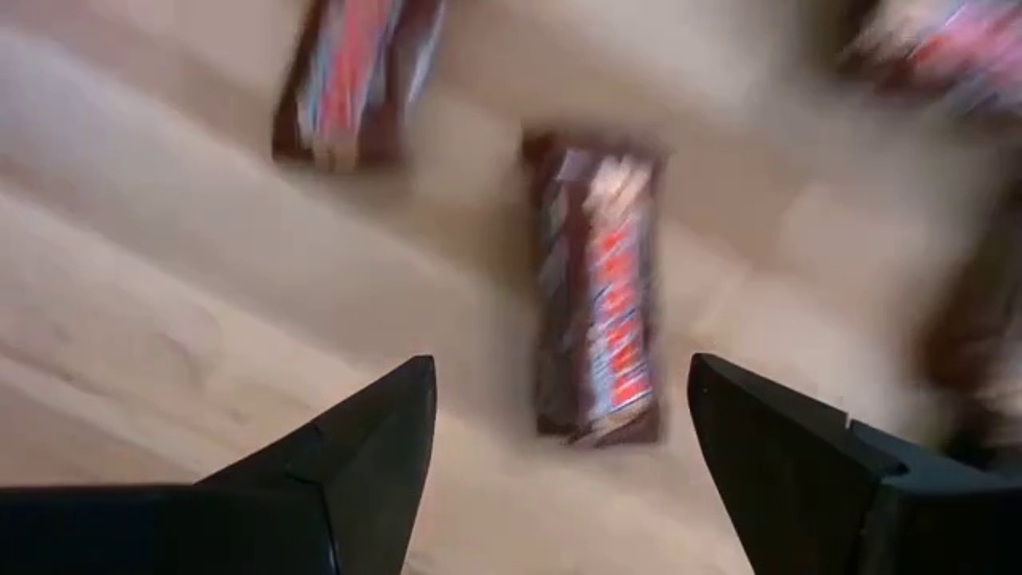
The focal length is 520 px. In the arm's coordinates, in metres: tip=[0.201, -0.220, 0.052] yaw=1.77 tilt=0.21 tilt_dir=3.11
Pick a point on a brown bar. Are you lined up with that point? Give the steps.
Brown bar: at (594, 312)
Spot straight below the gripper: (549, 326)
Error right in the image ≈ 0.012 m
Error up in the image ≈ 0.006 m
Image right, in the arm's axes = (cos(yaw), sin(yaw)) = (cos(1.77), sin(1.77)) = (-0.198, 0.980)
Image up, in the arm's axes = (-sin(yaw), cos(yaw)) = (-0.980, -0.198)
Move = error right * image right + error up * image up = 0.012 * (-0.198, 0.980) + 0.006 * (-0.980, -0.198) = (-0.008, 0.011) m
Target = tip + move = (0.201, -0.220) + (-0.008, 0.011) = (0.193, -0.209) m
Distance to move = sqrt((-0.008)^2 + 0.011^2) = 0.014 m
Lined up (within 0.02 m)? 0.014 < 0.02, so yes
